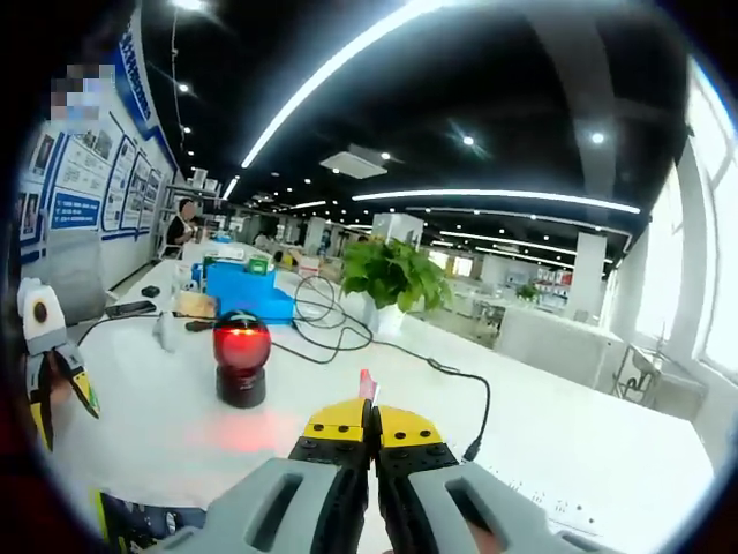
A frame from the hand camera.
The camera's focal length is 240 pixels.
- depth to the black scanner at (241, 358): 0.9 feet
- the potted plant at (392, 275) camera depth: 2.3 feet
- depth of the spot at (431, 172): 12.5 feet
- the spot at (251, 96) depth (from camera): 7.1 feet
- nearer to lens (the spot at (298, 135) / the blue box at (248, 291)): The blue box at (248, 291)
